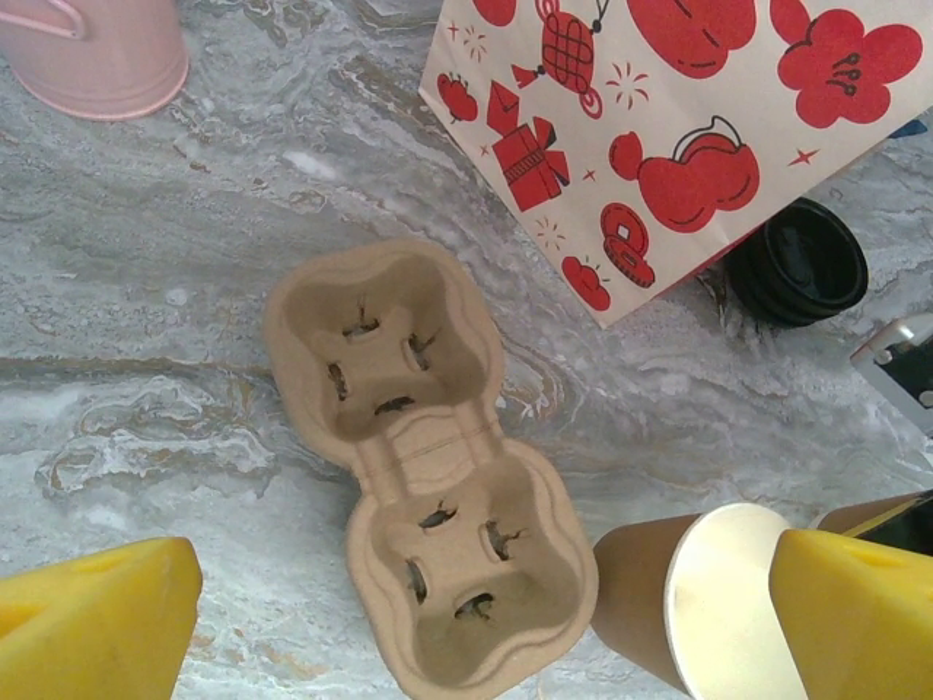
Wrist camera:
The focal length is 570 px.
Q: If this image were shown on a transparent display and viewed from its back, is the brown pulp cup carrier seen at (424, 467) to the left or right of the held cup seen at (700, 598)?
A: Right
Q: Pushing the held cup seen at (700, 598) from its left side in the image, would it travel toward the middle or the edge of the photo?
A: The edge
